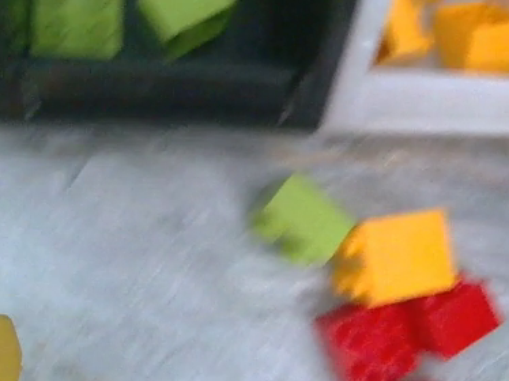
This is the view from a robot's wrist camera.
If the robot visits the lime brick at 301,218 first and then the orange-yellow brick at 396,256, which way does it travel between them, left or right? right
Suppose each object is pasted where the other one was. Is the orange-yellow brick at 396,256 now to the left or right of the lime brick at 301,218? left
